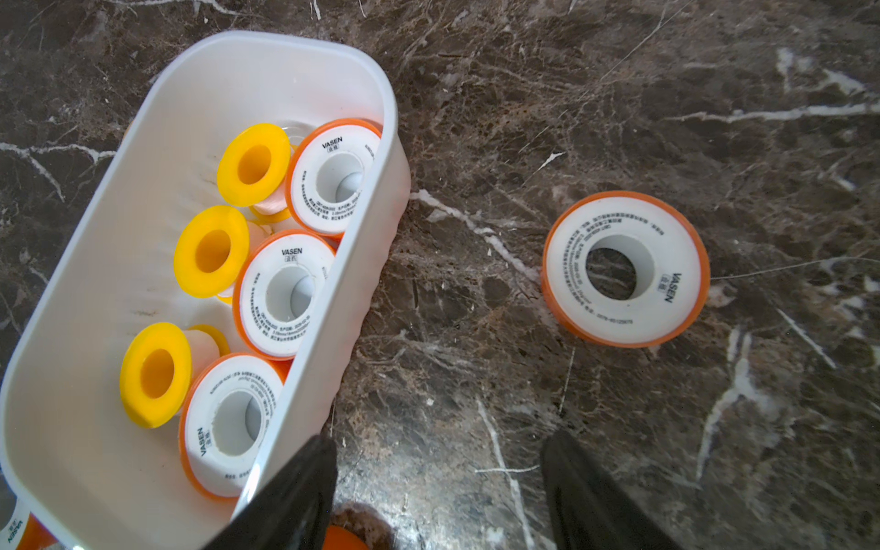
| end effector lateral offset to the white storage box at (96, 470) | 180 millimeters left |
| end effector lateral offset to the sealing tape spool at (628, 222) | 93 millimeters right |
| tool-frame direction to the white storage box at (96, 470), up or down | down |
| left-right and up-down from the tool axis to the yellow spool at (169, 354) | 173 millimeters left, 43 millimeters down |
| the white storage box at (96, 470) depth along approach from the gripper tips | 37 millimeters |
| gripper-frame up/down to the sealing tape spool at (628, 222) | 41 millimeters up |
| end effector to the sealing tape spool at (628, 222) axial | 85 millimeters |
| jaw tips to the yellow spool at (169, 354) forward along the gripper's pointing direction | 90 millimeters |
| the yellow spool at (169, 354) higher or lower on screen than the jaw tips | higher |
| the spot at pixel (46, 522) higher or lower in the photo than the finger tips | lower |
